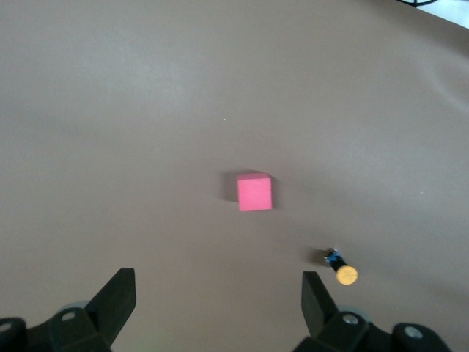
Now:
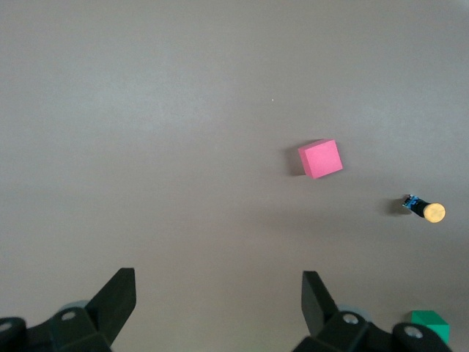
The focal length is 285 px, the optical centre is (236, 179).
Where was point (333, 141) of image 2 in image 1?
[268, 180]
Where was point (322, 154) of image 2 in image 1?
[254, 189]
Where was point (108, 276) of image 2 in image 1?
[12, 251]
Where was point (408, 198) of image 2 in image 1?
[331, 252]
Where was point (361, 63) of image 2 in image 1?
[321, 109]
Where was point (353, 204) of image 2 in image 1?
[278, 243]
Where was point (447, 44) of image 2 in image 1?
[406, 115]
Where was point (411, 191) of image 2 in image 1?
[336, 246]
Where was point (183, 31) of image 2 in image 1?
[150, 23]
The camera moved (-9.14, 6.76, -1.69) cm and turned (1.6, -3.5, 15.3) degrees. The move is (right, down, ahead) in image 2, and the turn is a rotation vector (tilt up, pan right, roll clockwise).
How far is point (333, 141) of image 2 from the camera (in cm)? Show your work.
In image 1: (268, 180)
Lens distortion: small
Without the rotation = (268, 180) rotated by (-1.6, 3.5, -15.3) degrees = (286, 177)
Parallax in x = 286 − 333 = -47 px
Pixels from centre = 286 − 236 = 50 px
Depth = (focal length × move right − pixels from centre × move ahead) / parallax = (285 × (-9.14) − 50 × (-1.69)) / (-47) = (-2604.9 − (-84.5)) / (-47) = -2520.4 / (-47) = 53.6 cm
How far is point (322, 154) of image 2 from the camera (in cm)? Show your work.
In image 1: (254, 189)
Lens distortion: small
Without the rotation = (254, 189) rotated by (-1.6, 3.5, -15.3) degrees = (274, 190)
Parallax in x = 274 − 322 = -48 px
Pixels from centre = 274 − 236 = 38 px
Depth = (focal length × move right − pixels from centre × move ahead) / parallax = (285 × (-9.14) − 38 × (-1.69)) / (-48) = (-2604.9 − (-64.22)) / (-48) = -2540.68 / (-48) = 52.9 cm
